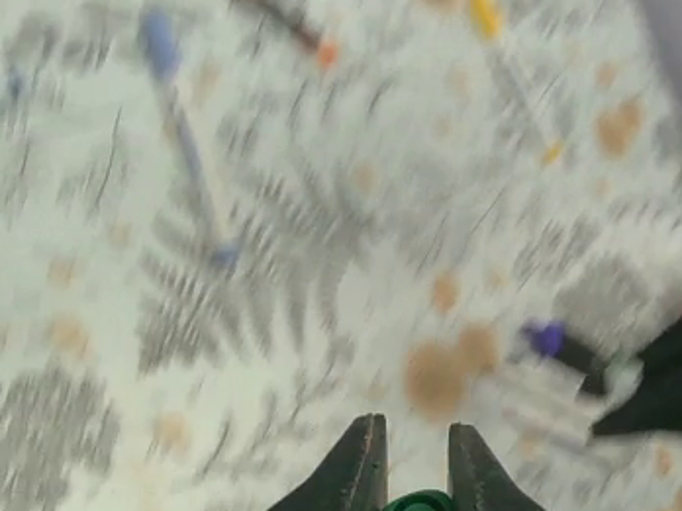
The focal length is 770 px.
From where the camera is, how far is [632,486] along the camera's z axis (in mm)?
490

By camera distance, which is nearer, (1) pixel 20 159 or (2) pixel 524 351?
(1) pixel 20 159

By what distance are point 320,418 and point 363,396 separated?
0.095 feet

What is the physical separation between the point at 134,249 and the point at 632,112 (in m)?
0.431

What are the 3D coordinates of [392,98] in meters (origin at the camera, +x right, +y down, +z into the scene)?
(0.032, -0.092, 0.468)

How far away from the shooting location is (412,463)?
1.311ft

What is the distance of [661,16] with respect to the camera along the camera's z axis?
27.37 inches

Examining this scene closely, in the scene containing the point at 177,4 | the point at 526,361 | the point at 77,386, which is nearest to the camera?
the point at 77,386

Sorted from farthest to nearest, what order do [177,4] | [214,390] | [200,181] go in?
[177,4] > [200,181] > [214,390]

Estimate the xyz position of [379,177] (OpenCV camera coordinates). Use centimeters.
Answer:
(2.3, -4.4, 44.4)

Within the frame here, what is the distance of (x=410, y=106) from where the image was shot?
0.475m

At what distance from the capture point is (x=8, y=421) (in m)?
0.305

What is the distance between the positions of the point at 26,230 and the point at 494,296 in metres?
0.264

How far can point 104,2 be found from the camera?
383 mm

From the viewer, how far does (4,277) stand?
1.053ft

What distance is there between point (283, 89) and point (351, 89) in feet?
0.149

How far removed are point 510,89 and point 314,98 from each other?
0.545ft

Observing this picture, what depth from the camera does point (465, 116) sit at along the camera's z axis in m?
0.499

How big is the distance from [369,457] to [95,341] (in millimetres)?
241

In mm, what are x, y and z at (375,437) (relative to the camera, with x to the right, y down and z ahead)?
(6, 31, 128)

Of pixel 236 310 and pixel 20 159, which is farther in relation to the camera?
pixel 236 310

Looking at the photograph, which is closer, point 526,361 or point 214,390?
point 214,390

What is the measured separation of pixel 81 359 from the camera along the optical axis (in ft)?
1.070
